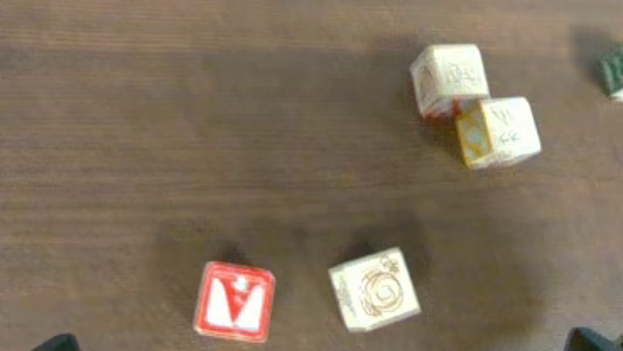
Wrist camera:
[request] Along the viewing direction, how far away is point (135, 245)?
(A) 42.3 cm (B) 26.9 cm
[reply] (B)
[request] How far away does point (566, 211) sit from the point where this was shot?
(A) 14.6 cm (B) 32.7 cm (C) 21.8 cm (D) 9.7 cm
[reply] (B)
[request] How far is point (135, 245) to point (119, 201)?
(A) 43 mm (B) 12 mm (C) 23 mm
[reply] (C)
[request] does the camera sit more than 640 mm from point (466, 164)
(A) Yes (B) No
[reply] (B)
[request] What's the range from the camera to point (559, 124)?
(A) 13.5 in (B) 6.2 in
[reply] (A)
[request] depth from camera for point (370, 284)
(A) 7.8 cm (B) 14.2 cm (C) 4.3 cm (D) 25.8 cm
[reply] (D)
